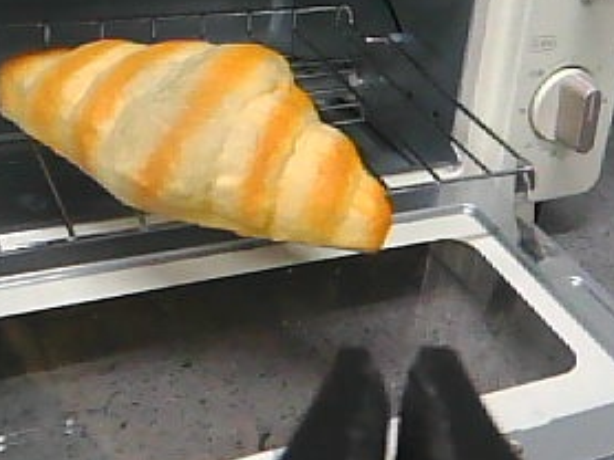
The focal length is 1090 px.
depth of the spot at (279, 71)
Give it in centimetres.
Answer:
Roughly 38.5 centimetres
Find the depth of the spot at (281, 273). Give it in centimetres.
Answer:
Roughly 48.0 centimetres
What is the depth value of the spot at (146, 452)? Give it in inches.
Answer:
Roughly 15.2 inches
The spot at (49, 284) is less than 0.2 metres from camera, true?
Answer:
No
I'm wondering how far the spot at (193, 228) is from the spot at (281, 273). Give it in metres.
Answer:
Roughly 0.057 metres
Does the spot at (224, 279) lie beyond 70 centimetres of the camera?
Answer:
No
